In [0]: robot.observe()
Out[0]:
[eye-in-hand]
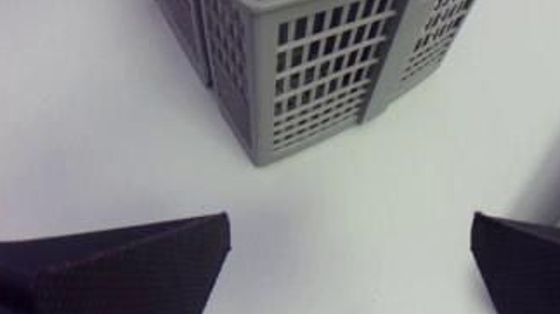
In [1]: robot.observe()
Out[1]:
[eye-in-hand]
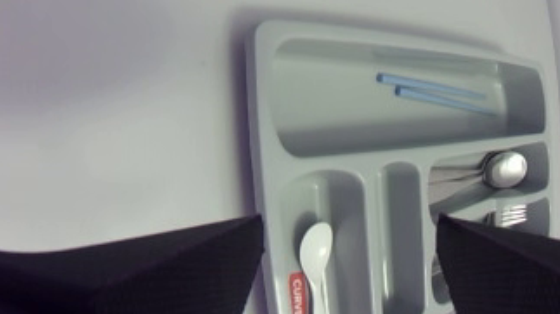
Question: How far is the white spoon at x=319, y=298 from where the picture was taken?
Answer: 269 millimetres

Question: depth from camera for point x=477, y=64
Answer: 336 millimetres

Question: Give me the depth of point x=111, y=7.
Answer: 202 millimetres

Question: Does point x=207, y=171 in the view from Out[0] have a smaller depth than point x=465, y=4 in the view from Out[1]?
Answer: Yep

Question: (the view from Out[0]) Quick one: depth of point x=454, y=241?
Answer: 196 millimetres

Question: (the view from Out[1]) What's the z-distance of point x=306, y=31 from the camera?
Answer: 229 millimetres

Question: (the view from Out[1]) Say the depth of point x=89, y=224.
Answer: 197 millimetres

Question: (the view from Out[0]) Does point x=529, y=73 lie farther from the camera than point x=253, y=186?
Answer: Yep

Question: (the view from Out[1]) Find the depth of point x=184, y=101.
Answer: 227 millimetres

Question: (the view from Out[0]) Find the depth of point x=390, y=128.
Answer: 228 millimetres

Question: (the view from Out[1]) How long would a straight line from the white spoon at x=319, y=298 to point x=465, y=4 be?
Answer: 349 millimetres

